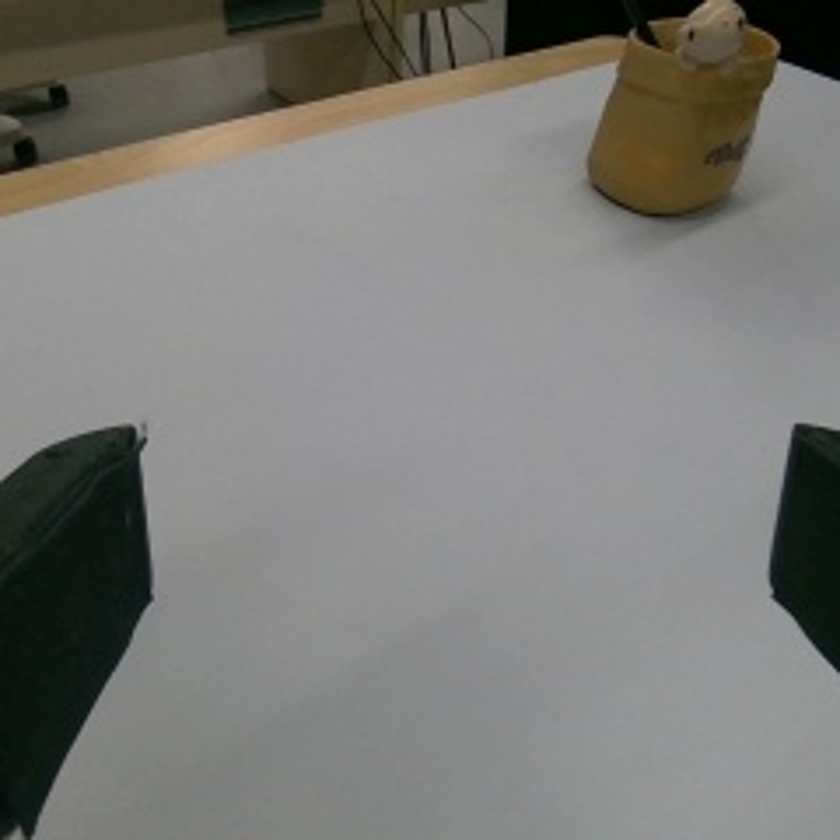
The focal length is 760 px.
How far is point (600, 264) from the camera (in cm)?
36.7
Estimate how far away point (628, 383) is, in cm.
30.4
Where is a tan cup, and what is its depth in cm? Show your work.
Pixel: (687, 131)
Opposite edges: (613, 92), (749, 138)
Apparent span = sqrt((749 - 613)**2 + (138 - 92)**2) = 144 px
Real span ~ 7.3 cm
Depth = focal length * real span / apparent span = 760 * 7.3 / 144 = 38.5 cm
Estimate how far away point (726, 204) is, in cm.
41.5
